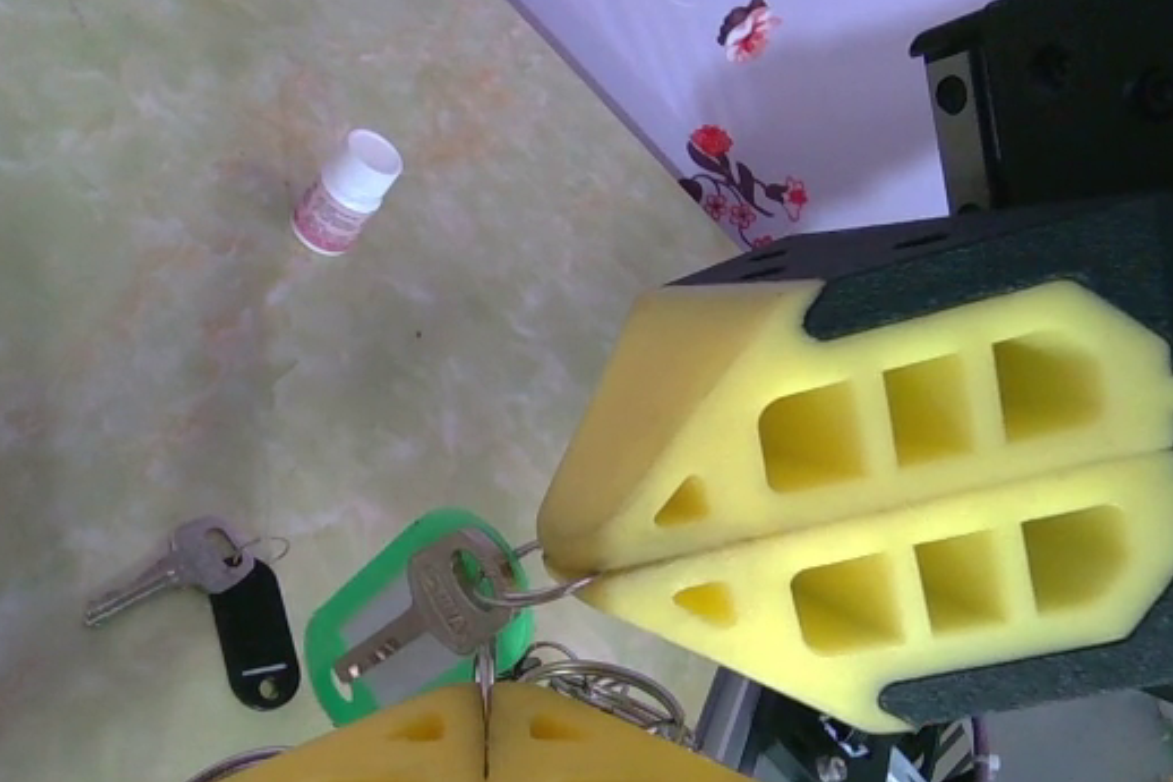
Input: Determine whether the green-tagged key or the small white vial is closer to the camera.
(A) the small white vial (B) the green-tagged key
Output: B
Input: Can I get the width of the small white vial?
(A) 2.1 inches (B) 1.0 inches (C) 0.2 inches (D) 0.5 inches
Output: B
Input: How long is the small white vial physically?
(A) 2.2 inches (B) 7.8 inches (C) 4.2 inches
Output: A
